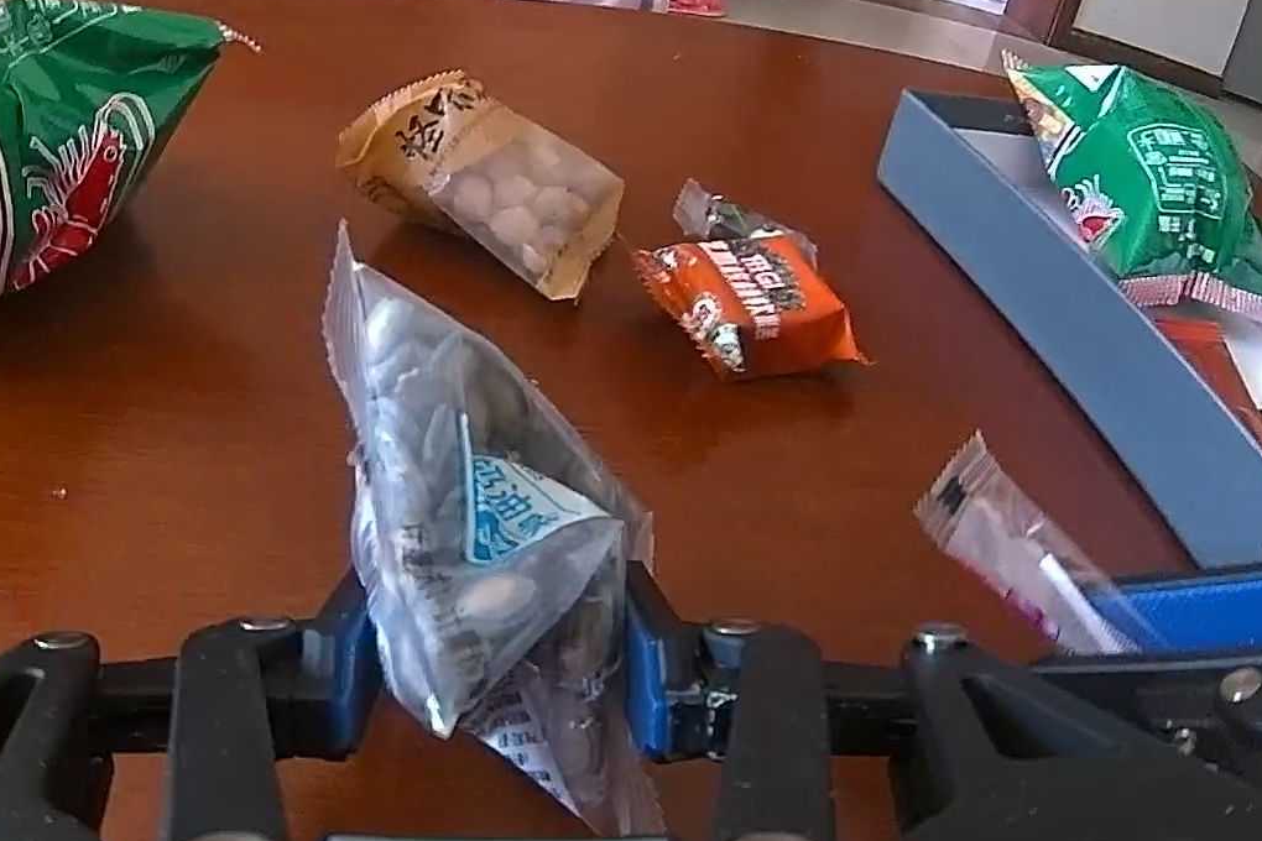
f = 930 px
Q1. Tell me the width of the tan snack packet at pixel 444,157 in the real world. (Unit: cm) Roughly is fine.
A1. 4

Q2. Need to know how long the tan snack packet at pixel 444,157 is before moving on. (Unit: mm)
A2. 79

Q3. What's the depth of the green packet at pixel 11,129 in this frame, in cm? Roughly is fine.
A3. 18

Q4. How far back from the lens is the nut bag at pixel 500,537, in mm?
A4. 115

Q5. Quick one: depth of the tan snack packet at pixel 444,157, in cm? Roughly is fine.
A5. 25

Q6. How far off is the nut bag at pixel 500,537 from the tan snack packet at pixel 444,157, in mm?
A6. 158

